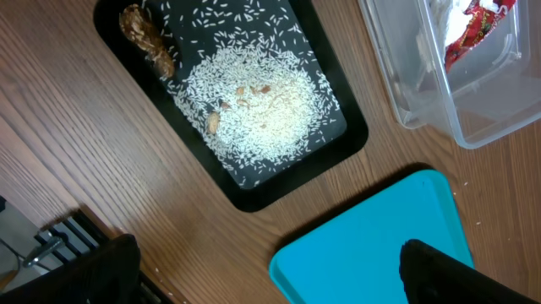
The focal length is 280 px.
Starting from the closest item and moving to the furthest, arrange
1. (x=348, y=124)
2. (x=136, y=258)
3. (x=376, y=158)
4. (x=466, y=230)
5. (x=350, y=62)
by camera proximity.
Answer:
1. (x=136, y=258)
2. (x=350, y=62)
3. (x=348, y=124)
4. (x=376, y=158)
5. (x=466, y=230)

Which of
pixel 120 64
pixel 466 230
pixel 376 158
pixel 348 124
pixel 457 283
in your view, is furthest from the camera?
pixel 466 230

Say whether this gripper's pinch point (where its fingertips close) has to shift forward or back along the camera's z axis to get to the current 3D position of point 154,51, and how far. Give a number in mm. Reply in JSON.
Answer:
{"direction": "forward", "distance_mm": 173}

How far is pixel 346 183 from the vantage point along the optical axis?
1.299 feet

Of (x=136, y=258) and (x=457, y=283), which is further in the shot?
(x=136, y=258)

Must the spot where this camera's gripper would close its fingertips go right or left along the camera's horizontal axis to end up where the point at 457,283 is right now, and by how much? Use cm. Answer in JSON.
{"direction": "right", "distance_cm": 4.7}

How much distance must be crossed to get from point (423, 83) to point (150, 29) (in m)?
0.299

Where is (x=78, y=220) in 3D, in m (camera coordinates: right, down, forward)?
(-0.239, 0.083, 0.334)

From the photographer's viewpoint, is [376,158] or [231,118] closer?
[231,118]

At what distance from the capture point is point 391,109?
14.28 inches

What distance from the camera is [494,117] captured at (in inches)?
11.91

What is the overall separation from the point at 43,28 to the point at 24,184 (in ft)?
0.590

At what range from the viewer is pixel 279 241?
416 mm

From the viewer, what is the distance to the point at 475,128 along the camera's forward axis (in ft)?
0.975

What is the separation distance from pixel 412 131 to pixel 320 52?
178mm

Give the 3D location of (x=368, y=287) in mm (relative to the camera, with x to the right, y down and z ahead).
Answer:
(172, 240, 485)

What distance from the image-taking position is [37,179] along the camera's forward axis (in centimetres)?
31.8

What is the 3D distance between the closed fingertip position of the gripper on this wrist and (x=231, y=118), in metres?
0.249

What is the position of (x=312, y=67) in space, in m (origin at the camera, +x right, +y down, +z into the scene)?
(0.047, -0.100, 0.321)

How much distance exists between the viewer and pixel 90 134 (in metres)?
0.310

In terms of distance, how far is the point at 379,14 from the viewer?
30.5 cm

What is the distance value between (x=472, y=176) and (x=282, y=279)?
1.124 feet

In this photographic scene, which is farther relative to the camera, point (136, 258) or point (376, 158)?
point (376, 158)

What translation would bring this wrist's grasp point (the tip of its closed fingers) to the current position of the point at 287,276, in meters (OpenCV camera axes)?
(0.026, 0.166, 0.347)

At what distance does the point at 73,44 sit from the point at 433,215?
0.539m

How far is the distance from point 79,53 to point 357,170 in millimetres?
360

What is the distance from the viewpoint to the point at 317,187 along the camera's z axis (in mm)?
390
